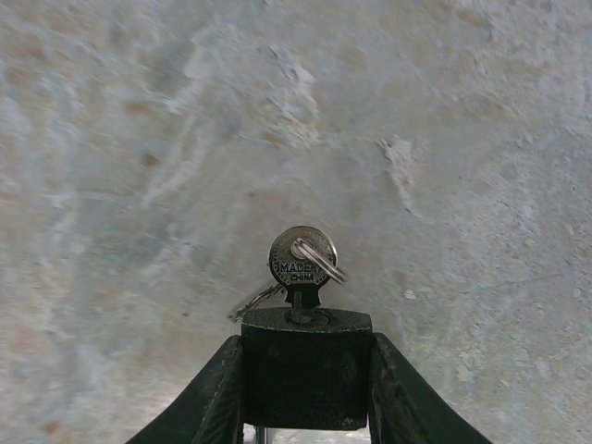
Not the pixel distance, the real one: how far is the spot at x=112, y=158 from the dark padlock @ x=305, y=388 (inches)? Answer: 3.6 inches
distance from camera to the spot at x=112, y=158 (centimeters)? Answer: 11.6 centimeters
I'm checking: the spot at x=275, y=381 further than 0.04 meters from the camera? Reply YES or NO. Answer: YES
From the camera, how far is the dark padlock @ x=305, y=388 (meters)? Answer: 0.088 meters
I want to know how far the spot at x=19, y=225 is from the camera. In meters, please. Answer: 0.118 meters
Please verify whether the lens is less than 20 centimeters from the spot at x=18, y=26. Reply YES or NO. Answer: YES
